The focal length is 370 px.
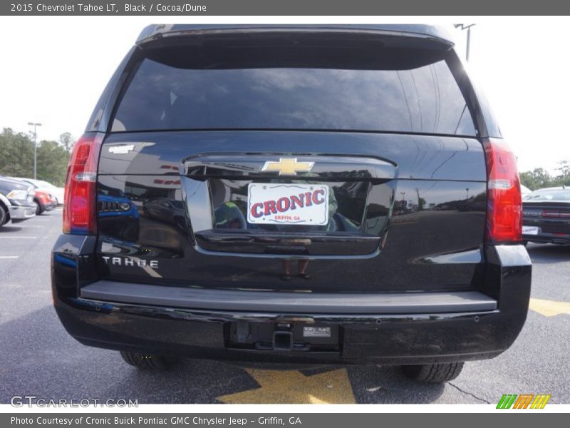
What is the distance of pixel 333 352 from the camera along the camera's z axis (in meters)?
1.61

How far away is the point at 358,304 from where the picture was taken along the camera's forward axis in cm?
158

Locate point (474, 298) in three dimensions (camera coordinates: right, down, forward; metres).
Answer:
(0.83, 0.37, 1.63)

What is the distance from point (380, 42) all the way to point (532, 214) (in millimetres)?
7304

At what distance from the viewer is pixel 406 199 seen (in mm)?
1652

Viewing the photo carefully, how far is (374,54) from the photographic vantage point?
6.04 ft

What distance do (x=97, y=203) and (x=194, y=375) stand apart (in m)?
1.31

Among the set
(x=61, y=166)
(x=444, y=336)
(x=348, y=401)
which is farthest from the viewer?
(x=61, y=166)

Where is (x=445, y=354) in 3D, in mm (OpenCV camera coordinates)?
(707, 616, 1628)

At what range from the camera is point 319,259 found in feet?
5.45

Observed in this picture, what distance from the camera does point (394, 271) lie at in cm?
166

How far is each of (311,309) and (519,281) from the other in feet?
3.07

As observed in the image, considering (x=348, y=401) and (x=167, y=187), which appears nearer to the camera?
(x=167, y=187)

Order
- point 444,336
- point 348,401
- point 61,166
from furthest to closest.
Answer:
1. point 61,166
2. point 348,401
3. point 444,336

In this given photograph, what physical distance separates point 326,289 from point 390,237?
0.37m

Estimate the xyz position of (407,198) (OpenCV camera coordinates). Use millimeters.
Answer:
(549, -68, 1651)

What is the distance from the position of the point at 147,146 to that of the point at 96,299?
724 millimetres

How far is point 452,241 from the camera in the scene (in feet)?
5.50

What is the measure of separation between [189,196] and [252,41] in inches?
32.6

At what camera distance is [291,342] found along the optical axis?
5.19 feet

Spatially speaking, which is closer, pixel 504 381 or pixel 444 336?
pixel 444 336

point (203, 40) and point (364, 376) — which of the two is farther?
point (364, 376)

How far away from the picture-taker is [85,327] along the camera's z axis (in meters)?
1.69
